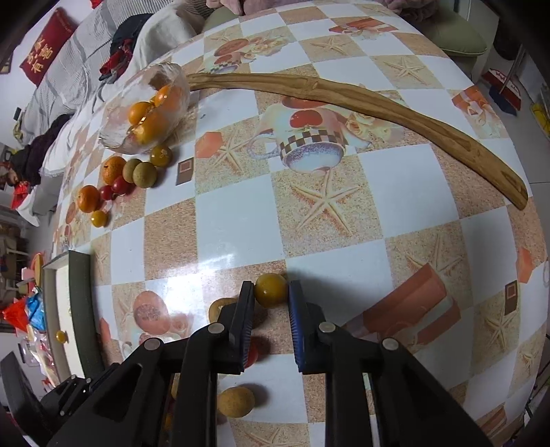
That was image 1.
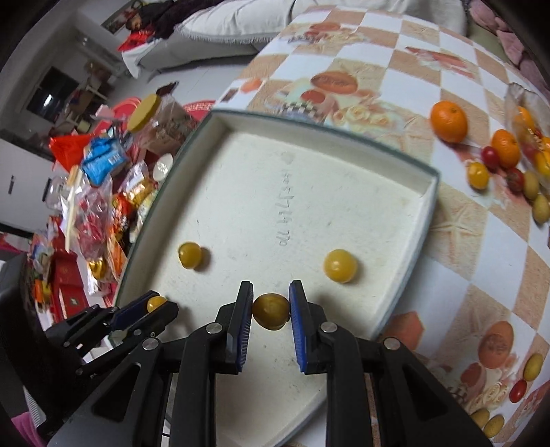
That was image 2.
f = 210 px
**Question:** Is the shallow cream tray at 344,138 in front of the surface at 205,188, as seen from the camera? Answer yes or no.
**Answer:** yes

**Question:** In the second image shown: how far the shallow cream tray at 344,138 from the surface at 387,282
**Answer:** 4.1 inches

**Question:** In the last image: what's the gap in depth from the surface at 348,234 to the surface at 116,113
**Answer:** 24.1 inches

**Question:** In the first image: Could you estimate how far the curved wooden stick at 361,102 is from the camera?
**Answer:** 5.1 inches

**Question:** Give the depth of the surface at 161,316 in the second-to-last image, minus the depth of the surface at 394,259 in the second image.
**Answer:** 1.1 inches

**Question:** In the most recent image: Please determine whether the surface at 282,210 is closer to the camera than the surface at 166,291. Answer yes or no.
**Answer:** yes

